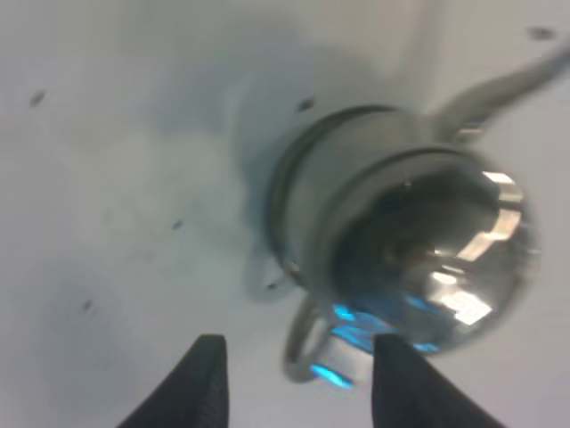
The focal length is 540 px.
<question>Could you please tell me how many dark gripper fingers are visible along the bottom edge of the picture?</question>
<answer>Two dark gripper fingers are visible.</answer>
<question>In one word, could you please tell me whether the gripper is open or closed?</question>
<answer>Open</answer>
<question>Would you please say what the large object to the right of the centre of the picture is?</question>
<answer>It is a shiny, silver-coloured metal vessel with a rounded body.</answer>
<question>camera to the point at (276, 53) distance pls
In centimeters, please. Number only.</question>
<answer>24.6</answer>
